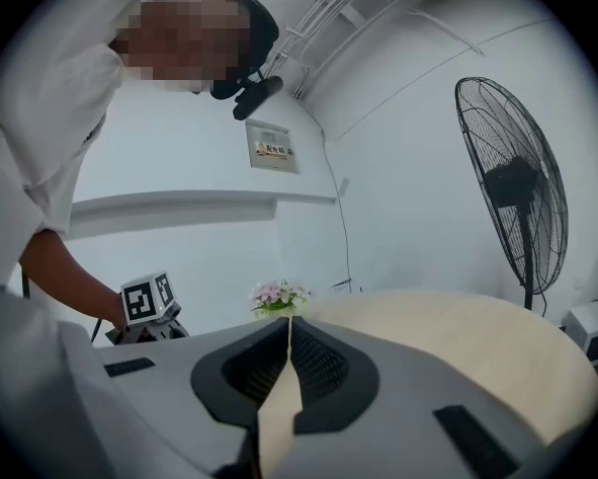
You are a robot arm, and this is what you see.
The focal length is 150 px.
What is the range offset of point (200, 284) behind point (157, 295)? Something like 0.63 m.
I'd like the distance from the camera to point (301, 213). That's 1.27 m.
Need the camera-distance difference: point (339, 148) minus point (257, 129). Point (339, 148) is 0.29 m farther back.
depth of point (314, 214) Estimated at 1.35 m.
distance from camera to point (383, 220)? Estimated at 1.26 m.
